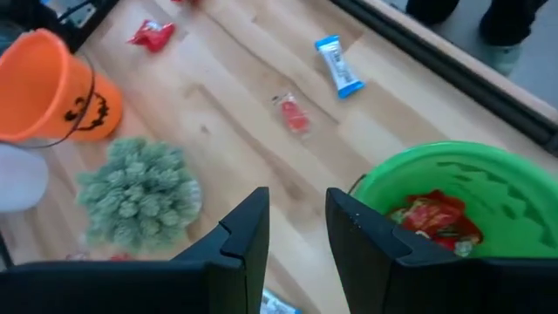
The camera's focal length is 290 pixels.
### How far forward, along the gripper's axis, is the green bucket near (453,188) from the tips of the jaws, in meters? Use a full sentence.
To be level with the green bucket near (453,188), the gripper must still advance 0.171 meters.

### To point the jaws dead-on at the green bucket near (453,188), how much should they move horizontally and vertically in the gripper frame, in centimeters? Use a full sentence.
To line the gripper up with the green bucket near (453,188) in its own frame, it should move 17.5 centimeters to the right and 8.2 centimeters down.

